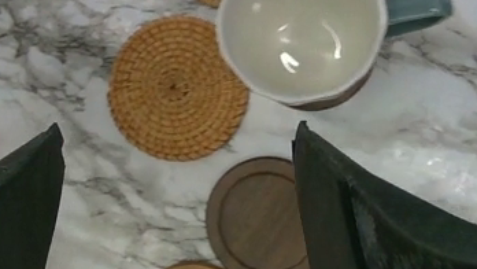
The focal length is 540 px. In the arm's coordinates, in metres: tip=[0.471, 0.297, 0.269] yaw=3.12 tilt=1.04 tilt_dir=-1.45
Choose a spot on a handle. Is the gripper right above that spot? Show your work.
Handle: pixel (413, 10)
Going straight down, the gripper lands at: (274, 150)
Error right in the picture ≈ 0.084 m
Error up in the picture ≈ 0.067 m
Picture right, in the arm's axes = (cos(yaw), sin(yaw)) = (cos(3.12), sin(3.12)) = (-1.000, 0.022)
Picture up, in the arm's axes = (-sin(yaw), cos(yaw)) = (-0.022, -1.000)
Move = error right · picture right + error up · picture up = 0.084 · (-1.000, 0.022) + 0.067 · (-0.022, -1.000) = (-0.085, -0.065) m
Target = tip + move = (0.471, 0.297) + (-0.085, -0.065) = (0.386, 0.232) m
Distance to move = √((-0.085)² + (-0.065)²) = 0.107 m
Lined up (within 0.02 m)? 0.107 ≥ 0.02, so no
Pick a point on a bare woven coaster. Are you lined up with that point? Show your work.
Bare woven coaster: pixel (178, 103)
Going straight down, the gripper lands at: (274, 150)
Error right in the picture ≈ -0.069 m
Error up in the picture ≈ 0.036 m
Picture right, in the arm's axes = (cos(yaw), sin(yaw)) = (cos(3.12), sin(3.12)) = (-1.000, 0.022)
Picture up, in the arm's axes = (-sin(yaw), cos(yaw)) = (-0.022, -1.000)
Move = error right · picture right + error up · picture up = -0.069 · (-1.000, 0.022) + 0.036 · (-0.022, -1.000) = (0.068, -0.038) m
Target = tip + move = (0.471, 0.297) + (0.068, -0.038) = (0.539, 0.259) m
Distance to move = √(0.068² + (-0.038)²) = 0.078 m
Lined up (within 0.02 m)? 0.078 ≥ 0.02, so no
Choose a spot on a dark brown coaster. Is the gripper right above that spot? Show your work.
Dark brown coaster: pixel (252, 218)
Going straight down, the gripper lands at: (274, 150)
Error right in the picture ≈ -0.017 m
Error up in the picture ≈ -0.047 m
Picture right, in the arm's axes = (cos(yaw), sin(yaw)) = (cos(3.12), sin(3.12)) = (-1.000, 0.022)
Picture up, in the arm's axes = (-sin(yaw), cos(yaw)) = (-0.022, -1.000)
Move = error right · picture right + error up · picture up = -0.017 · (-1.000, 0.022) + (-0.047) · (-0.022, -1.000) = (0.018, 0.047) m
Target = tip + move = (0.471, 0.297) + (0.018, 0.047) = (0.489, 0.344) m
Distance to move = √(0.018² + 0.047²) = 0.050 m
Lined up (within 0.02 m)? 0.050 ≥ 0.02, so no
